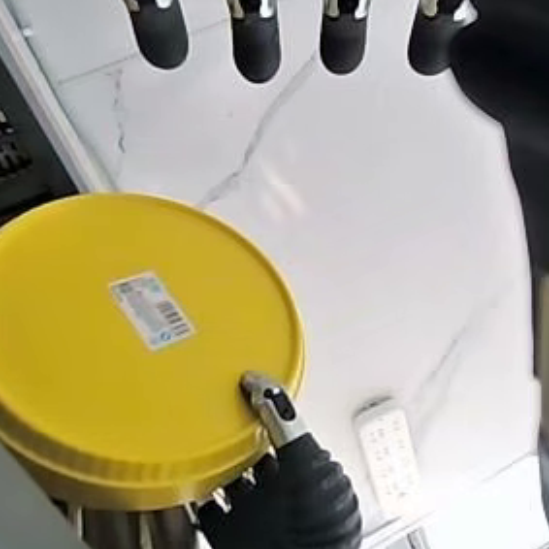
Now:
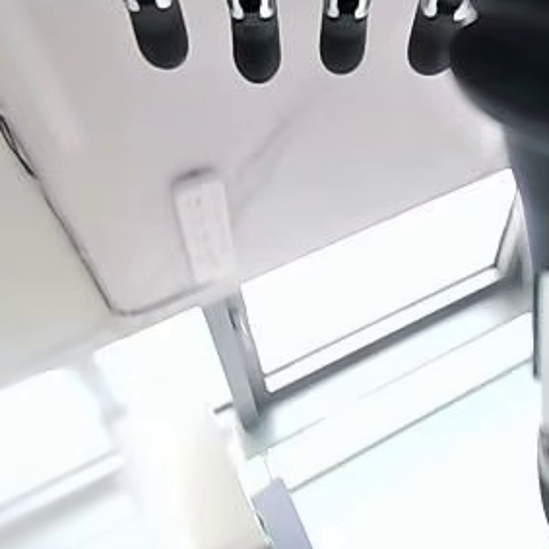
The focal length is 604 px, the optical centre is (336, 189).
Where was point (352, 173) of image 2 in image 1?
[529, 385]
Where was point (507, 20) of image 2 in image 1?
on the gripper
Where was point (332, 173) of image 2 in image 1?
[509, 387]
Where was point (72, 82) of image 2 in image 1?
hidden
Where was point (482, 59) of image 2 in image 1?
on the gripper
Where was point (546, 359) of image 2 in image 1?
on the gripper
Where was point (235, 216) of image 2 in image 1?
[417, 441]
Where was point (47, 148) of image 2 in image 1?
hidden
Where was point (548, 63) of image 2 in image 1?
on the gripper
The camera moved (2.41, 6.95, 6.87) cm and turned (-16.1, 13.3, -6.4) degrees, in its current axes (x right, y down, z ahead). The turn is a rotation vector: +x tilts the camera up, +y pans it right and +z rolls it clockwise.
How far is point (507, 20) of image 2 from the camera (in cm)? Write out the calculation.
In image 1: it moves with the camera, so can't triangulate
Depth ≈ 6.0 cm
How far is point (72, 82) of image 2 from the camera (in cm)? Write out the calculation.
In image 1: hidden, so can't triangulate
Depth ≈ 66.6 cm
